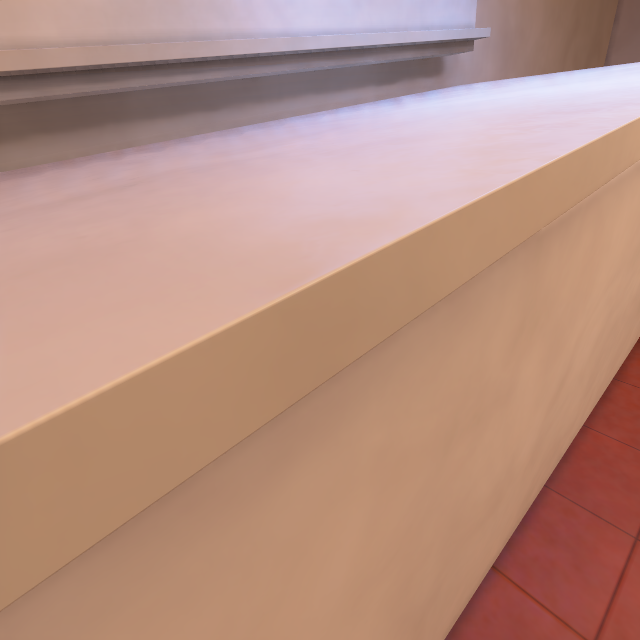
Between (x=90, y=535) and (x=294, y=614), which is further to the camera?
(x=294, y=614)

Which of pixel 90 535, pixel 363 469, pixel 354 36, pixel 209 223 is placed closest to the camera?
pixel 90 535

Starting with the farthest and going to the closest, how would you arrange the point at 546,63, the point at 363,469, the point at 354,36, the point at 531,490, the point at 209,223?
the point at 546,63 → the point at 354,36 → the point at 531,490 → the point at 363,469 → the point at 209,223

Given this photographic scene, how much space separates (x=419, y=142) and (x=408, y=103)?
3.307 feet

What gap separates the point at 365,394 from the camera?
1.052 feet

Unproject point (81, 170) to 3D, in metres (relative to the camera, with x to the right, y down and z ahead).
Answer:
(-0.507, -0.318, 0.783)

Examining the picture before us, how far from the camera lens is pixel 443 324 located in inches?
14.81

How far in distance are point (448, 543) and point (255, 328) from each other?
0.695 m

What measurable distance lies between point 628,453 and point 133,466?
168.8cm

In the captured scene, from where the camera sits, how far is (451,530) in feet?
2.125

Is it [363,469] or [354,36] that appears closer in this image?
[363,469]

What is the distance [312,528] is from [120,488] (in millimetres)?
243

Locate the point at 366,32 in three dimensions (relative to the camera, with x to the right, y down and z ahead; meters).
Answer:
(0.197, -1.219, 1.562)

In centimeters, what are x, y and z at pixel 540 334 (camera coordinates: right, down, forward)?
(37.4, 2.5, 62.5)

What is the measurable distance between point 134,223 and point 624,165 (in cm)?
55.8

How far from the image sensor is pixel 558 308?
0.648m

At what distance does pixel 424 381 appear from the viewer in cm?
38.9

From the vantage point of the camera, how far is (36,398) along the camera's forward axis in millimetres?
120

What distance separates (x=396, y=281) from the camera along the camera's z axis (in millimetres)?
211

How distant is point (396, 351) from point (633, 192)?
29.75 inches

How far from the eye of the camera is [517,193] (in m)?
0.279

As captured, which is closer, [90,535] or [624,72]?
[90,535]

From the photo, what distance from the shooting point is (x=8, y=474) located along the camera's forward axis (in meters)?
0.110
